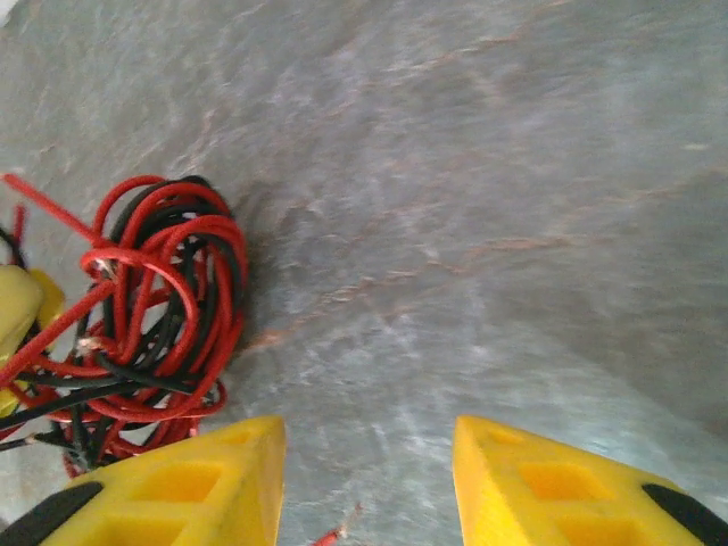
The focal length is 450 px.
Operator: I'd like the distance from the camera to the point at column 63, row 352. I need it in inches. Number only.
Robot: 11.6
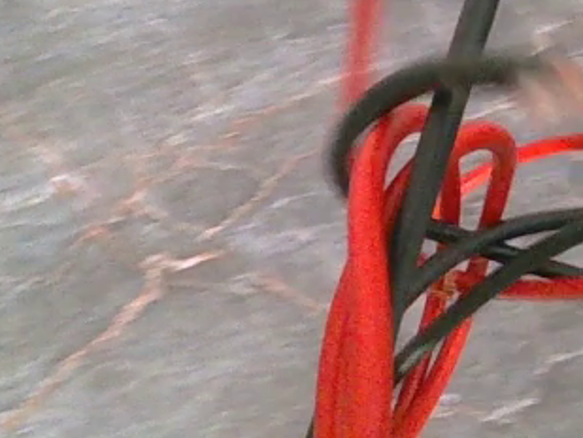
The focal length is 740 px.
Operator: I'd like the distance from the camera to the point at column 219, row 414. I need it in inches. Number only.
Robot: 5.7
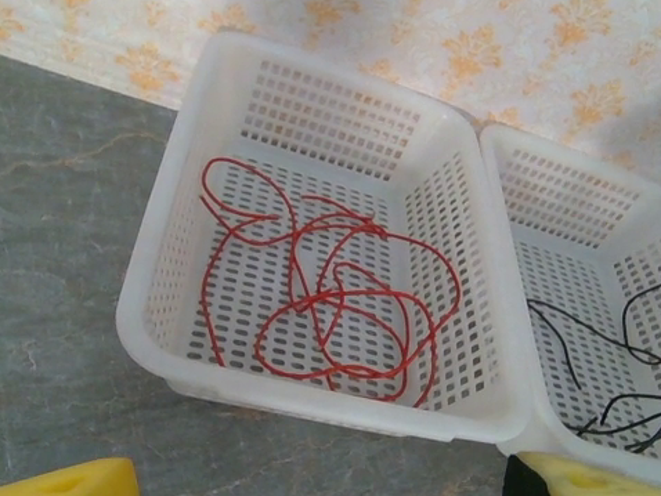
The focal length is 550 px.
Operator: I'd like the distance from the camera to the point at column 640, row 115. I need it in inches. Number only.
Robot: 22.2
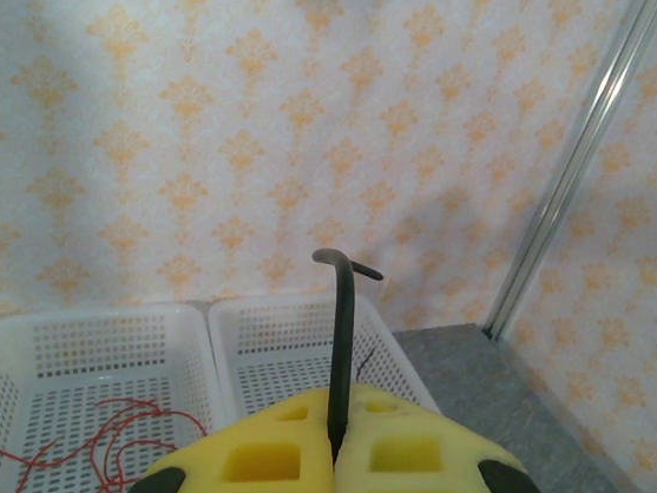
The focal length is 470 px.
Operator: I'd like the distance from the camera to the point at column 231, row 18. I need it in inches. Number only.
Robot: 20.1
